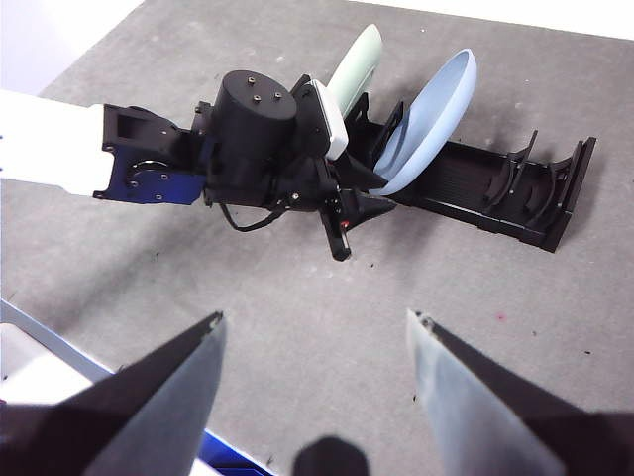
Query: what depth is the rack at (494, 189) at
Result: Approximately 22.4 in.
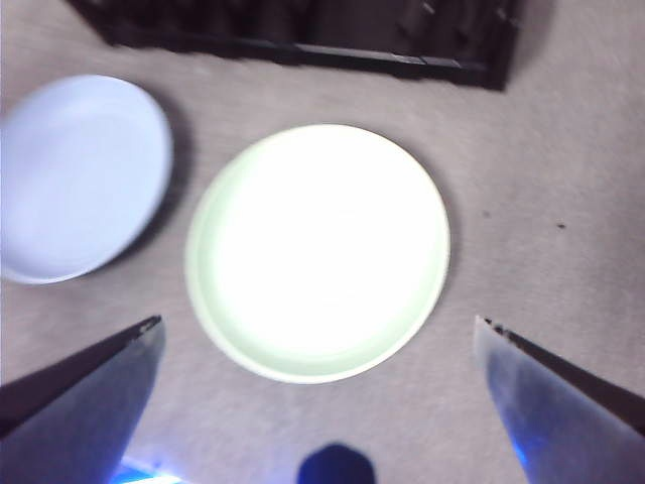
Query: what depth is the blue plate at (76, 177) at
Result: Approximately 16.8 in.
